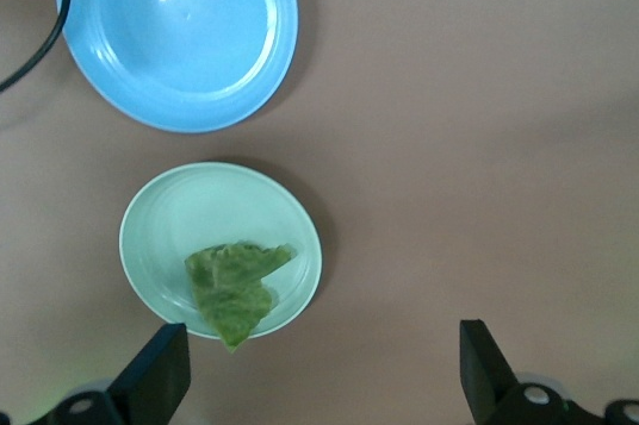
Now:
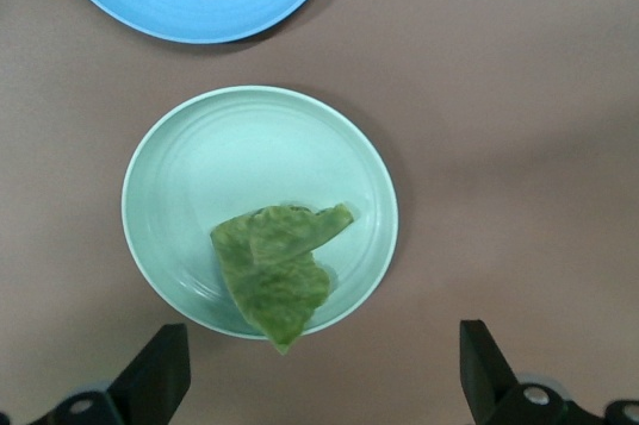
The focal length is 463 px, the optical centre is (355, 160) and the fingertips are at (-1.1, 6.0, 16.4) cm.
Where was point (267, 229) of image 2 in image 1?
[226, 261]
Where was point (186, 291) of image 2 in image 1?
[164, 300]
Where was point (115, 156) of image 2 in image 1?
[116, 201]
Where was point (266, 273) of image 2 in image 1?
[224, 292]
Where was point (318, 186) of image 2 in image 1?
[267, 231]
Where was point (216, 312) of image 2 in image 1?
[186, 317]
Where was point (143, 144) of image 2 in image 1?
[138, 200]
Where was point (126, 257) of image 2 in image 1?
[119, 269]
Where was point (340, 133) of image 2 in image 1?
[283, 196]
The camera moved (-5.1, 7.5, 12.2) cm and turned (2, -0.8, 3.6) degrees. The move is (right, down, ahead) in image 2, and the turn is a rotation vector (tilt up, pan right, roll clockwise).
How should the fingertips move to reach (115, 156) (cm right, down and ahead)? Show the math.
Same point in image 1: (116, 201)
Lens distortion: small
Without the rotation = (116, 201) rotated by (-2, 0.8, -3.6) degrees = (127, 232)
Disparity in y = 232 - 156 = 76 px
Pixels from centre = 232 - 160 = 72 px
Depth = (focal length * move down - pixels from centre * move ahead) / disparity = (463 * 7.5 - 72 * 12.2) / 76 = (3472.5 - 878.4) / 76 = 2594.1 / 76 = 34.1 cm
Right of the camera: about -17.9 cm
Down from the camera: about -0.3 cm
From the fingertips = (right, down, depth) - fingertips = (-17.9, -0.3, 34.1) - (-1.1, 6.0, 16.4) = (-16.8, -6.3, 17.7) cm
Would closing now pinch that exact spot? no
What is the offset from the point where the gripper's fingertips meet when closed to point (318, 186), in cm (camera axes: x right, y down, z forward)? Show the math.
Same point in image 1: (267, 231)
Lens distortion: small
Without the rotation = (267, 231) rotated by (-2, 0.8, -3.6) degrees = (278, 253)
Disparity in y = 253 - 186 = 67 px
Pixels from centre = 253 - 160 = 93 px
Depth = (focal length * move down - pixels from centre * move ahead) / disparity = (463 * 7.5 - 93 * 12.2) / 67 = (3472.5 - 1134.6) / 67 = 2337.9 / 67 = 34.9 cm
Right of the camera = (x - centre x) * depth / focal length = (318 - 355) * 34.9 / 463 = -2.8 cm
Down from the camera = (y - centre y) * depth / focal length = (186 - 160) * 34.9 / 463 = 2.0 cm
From the fingertips = (right, down, depth) - fingertips = (-2.8, 2.0, 34.9) - (-1.1, 6.0, 16.4) = (-1.7, -4.0, 18.5) cm
Would closing now pinch that exact spot? no
